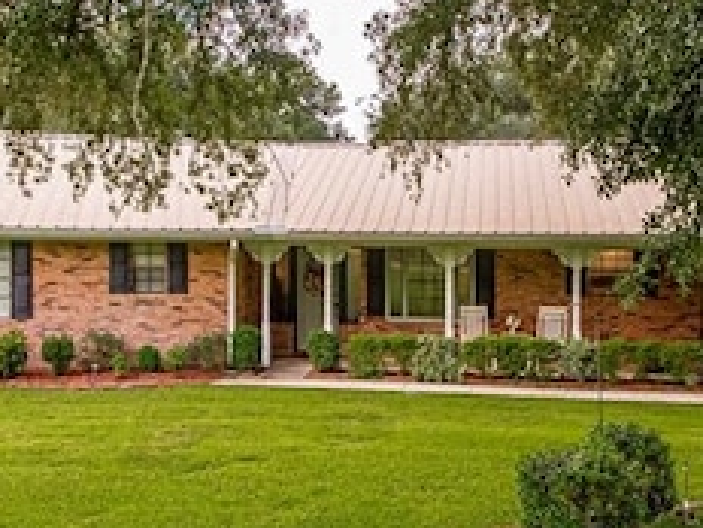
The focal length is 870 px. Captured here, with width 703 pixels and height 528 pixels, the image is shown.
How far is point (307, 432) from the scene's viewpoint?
9.12 meters

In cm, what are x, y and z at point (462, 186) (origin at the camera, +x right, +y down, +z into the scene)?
(198, -132, 1535)

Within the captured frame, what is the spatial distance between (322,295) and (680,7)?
12.0 m

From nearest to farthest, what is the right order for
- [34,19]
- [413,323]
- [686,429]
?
[34,19]
[686,429]
[413,323]

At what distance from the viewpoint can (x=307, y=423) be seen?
960 centimetres

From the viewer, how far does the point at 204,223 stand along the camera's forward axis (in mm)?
13906

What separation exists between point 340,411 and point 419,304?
4968 mm

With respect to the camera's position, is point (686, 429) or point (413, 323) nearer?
point (686, 429)

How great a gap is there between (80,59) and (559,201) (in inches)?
378

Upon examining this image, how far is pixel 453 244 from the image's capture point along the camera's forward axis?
43.6 feet

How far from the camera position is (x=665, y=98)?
412 cm

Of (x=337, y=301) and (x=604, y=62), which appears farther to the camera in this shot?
(x=337, y=301)

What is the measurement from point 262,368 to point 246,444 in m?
5.31

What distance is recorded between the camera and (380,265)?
596 inches

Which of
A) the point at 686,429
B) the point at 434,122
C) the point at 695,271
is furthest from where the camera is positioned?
the point at 686,429

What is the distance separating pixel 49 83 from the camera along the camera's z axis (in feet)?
20.8

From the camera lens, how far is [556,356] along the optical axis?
1265cm

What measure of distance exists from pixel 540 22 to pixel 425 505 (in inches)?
147

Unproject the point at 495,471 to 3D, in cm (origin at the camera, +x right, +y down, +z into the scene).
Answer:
(126, 181, 738)

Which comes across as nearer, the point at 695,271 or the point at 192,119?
the point at 695,271

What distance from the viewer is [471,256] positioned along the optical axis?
14.1m

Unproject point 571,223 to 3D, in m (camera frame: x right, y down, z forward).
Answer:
(3.38, -0.60, 13.18)

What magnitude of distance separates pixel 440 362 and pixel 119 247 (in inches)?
213
